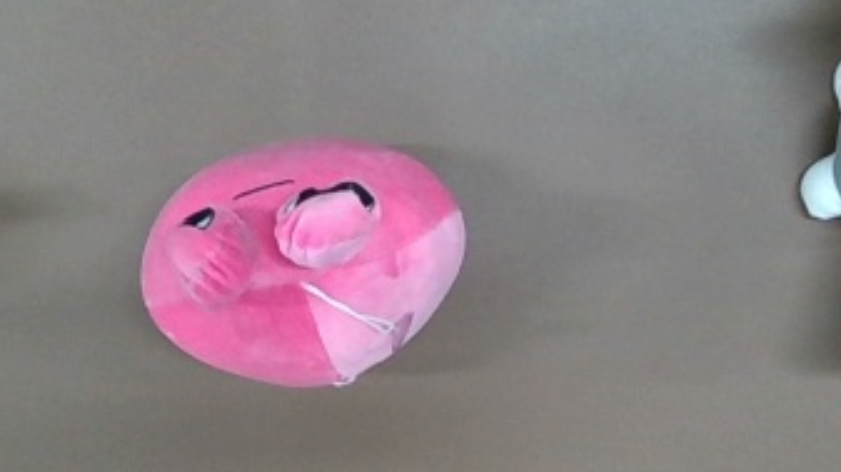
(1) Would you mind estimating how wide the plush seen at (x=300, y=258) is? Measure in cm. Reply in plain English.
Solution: Roughly 17.8 centimetres.
